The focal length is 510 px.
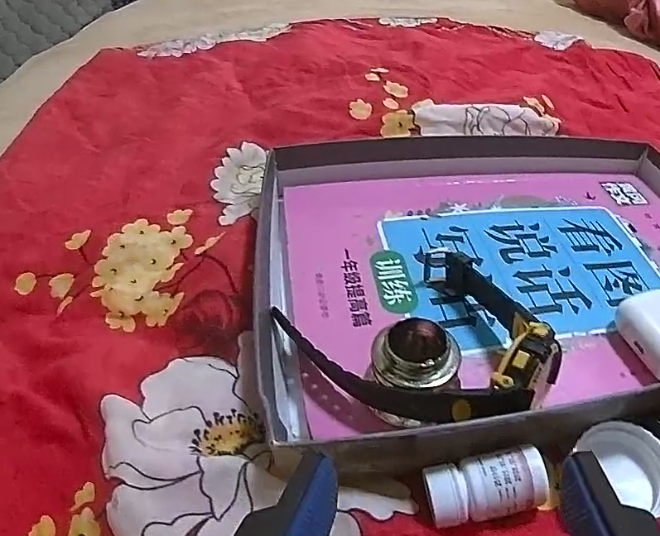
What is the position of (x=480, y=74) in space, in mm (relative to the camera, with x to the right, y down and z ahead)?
(162, -227, 540)

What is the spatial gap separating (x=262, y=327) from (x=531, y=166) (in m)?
0.251

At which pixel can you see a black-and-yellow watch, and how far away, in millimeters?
(525, 361), 177 millimeters

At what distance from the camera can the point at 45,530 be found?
0.576 feet

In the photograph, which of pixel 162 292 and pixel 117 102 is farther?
pixel 117 102

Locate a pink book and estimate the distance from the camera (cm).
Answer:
(325, 216), 32.5 cm

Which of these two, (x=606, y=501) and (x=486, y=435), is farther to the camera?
(x=486, y=435)

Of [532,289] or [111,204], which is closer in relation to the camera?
[532,289]

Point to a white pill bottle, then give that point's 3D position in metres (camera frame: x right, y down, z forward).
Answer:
[487,485], at (0.057, 0.081, 0.171)

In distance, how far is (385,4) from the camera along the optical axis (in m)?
0.868

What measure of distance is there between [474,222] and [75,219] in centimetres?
27.6

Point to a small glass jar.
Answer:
[412,352]

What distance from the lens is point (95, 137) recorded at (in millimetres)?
445

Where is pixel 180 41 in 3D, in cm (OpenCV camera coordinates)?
(-23.1, -32.7, 67.0)

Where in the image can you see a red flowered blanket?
(43, 184)

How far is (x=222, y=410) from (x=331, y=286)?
0.310ft

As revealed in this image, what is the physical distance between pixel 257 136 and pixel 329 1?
619 millimetres

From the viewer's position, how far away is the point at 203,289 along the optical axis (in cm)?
27.8

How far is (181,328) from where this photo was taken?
10.28 inches

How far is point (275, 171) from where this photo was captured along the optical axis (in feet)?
1.143

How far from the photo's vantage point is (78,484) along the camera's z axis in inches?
7.44

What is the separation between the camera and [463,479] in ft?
0.573
